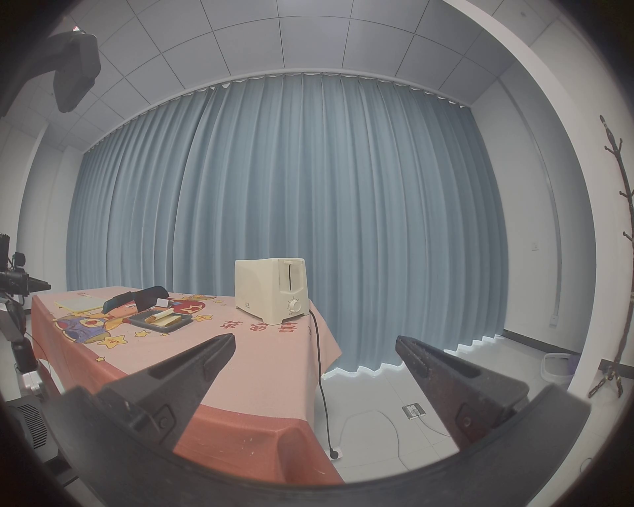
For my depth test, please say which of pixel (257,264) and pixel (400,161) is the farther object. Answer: Of pixel (257,264) and pixel (400,161), the one farther from the camera is pixel (400,161).
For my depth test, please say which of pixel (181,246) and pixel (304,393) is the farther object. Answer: Of pixel (181,246) and pixel (304,393), the one farther from the camera is pixel (181,246).
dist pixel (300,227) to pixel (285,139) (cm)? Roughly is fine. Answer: Pixel (300,227) and pixel (285,139) are 78 cm apart.
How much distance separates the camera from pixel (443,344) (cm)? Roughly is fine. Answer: From the lens, pixel (443,344) is about 119 cm away.
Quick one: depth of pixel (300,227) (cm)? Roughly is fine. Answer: Relative to the camera, pixel (300,227) sits at a depth of 121 cm.
